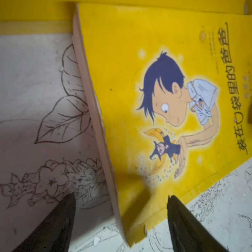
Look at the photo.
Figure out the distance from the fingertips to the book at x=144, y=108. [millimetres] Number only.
63
